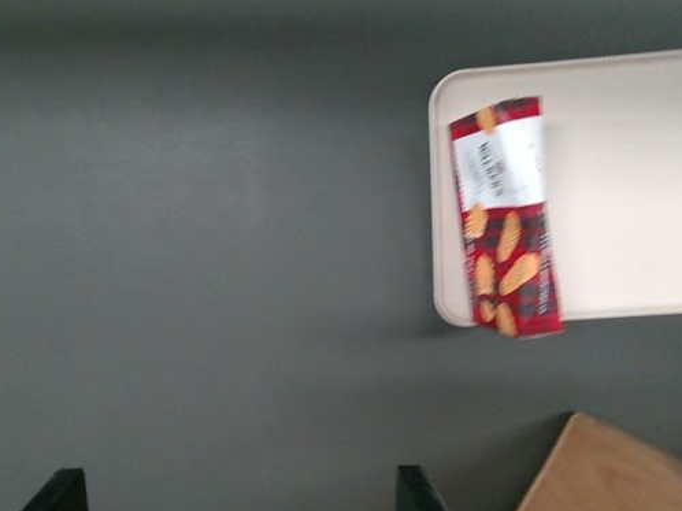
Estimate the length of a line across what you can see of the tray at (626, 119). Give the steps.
True size ~ 26.8 cm
Opposite edges: (566, 61), (580, 318)
Size in the image = sqrt((580 - 566)**2 + (318 - 61)**2) = 257 px
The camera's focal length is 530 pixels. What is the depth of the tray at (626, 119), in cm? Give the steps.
Depth = focal length * true size / size in the image = 530 * 26.8 / 257 = 55.3 cm
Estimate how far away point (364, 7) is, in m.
0.540
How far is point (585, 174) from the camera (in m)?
0.554
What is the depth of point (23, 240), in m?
0.601
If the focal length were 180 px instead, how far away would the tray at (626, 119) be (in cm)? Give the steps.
Depth = focal length * true size / size in the image = 180 * 26.8 / 257 = 18.8 cm
